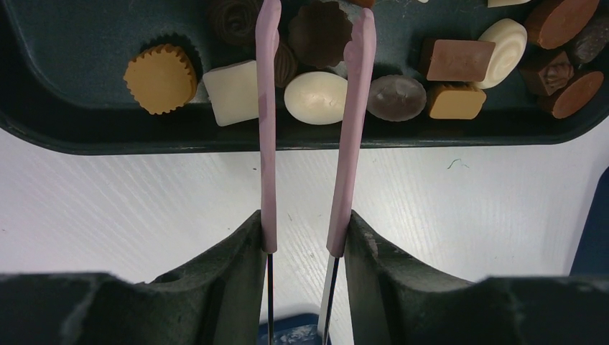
Edge to edge, how wide is the brown bar at (x=455, y=59)? Answer: Around 2 centimeters.
What is the true 3D distance from the brown bar at (x=455, y=59) to the white oval chocolate at (x=316, y=91)? Answer: Around 8 centimeters.
How far does the white oval chocolate at (x=316, y=91) lie from the point of view of this shot? Answer: Around 15 centimeters.
Length of the brown bar at (x=455, y=59) (longest side)? Answer: Around 4 centimeters.
